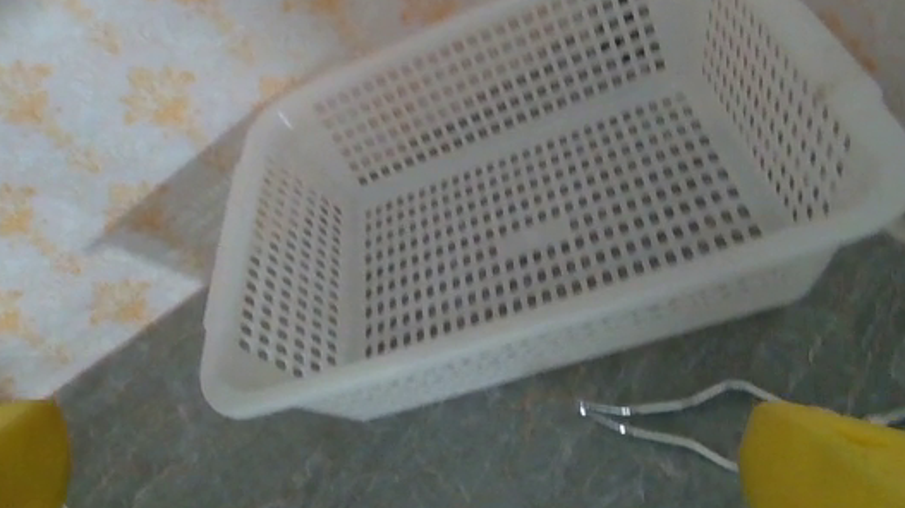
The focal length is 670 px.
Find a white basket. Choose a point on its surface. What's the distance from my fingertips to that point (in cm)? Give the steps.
Where the fingertips would meet: at (406, 433), depth ≈ 9.3 cm
White basket: at (627, 153), depth ≈ 46.3 cm
Ahead = object depth - fingertip depth = 46.3 - 9.3 = 37.0 cm
Right of the fingertips ≈ 15.4 cm
Down from the fingertips ≈ -5.4 cm
Total distance = √(ahead² + right² + down²) = √(37.0² + 15.4² + (-5.4)²) = 40.4 cm
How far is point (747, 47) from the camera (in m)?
0.376
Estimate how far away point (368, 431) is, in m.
0.412
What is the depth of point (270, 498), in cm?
41.3
